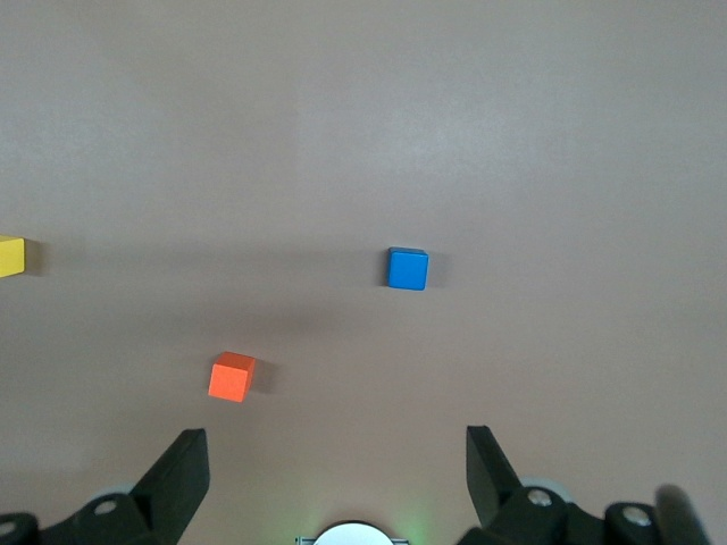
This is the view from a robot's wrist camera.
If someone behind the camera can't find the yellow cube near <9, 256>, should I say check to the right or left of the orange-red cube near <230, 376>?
left
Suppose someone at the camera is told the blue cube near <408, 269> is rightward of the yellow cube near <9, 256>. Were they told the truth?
yes
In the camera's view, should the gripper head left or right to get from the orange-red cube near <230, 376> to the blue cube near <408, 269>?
right
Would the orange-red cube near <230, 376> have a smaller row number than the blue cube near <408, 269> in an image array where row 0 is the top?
no
